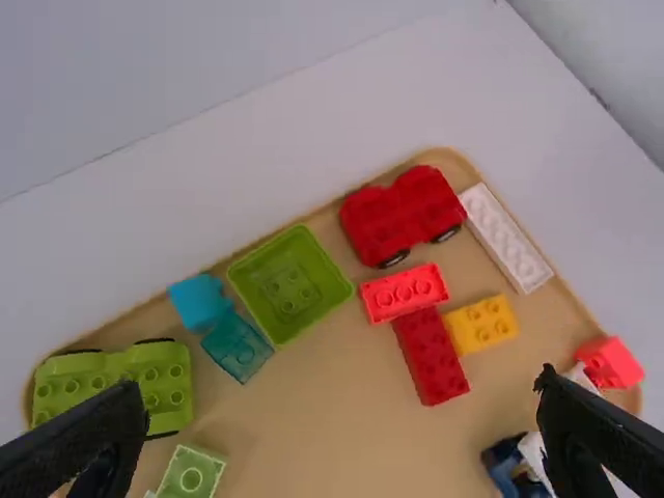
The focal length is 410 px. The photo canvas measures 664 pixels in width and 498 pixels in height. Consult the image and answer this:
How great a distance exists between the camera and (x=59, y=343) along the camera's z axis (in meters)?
0.285

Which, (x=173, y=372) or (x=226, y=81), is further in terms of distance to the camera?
(x=226, y=81)

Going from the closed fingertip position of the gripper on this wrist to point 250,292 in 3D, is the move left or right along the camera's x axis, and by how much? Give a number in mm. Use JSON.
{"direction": "left", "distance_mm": 62}

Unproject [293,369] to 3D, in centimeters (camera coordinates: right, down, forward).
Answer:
(-3.5, 8.5, 29.3)

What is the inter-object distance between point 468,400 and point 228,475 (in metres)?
0.177

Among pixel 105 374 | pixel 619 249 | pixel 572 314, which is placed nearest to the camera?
pixel 105 374

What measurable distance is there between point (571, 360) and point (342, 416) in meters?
0.187

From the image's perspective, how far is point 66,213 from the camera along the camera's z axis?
31.7 centimetres

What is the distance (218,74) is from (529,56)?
0.321 m

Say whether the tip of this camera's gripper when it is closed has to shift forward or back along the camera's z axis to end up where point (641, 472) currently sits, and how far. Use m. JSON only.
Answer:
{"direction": "back", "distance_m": 0.031}

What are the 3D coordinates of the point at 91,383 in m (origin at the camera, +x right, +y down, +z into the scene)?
(-0.158, 0.083, 0.254)

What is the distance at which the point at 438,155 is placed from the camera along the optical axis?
36.1cm

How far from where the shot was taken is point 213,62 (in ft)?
1.042

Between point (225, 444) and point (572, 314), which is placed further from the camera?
point (572, 314)

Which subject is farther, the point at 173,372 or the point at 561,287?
the point at 561,287

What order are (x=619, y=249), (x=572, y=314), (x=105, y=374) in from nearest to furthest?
(x=105, y=374) → (x=572, y=314) → (x=619, y=249)

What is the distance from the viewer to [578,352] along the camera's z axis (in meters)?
0.318

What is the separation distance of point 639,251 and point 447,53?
0.264 meters

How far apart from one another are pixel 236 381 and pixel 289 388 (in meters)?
0.039

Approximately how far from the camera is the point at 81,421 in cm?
7.2

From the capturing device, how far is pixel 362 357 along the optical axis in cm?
30.2

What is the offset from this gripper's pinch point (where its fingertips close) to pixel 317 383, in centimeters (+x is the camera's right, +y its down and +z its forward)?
(-1.7, 6.0, 19.8)

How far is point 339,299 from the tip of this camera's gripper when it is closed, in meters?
0.180

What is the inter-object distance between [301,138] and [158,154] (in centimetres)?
12.3

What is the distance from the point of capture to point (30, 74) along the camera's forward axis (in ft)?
0.801

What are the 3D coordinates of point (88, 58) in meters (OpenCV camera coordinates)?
(-0.161, -0.124, 0.256)

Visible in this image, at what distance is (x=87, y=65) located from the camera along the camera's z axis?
0.853 feet
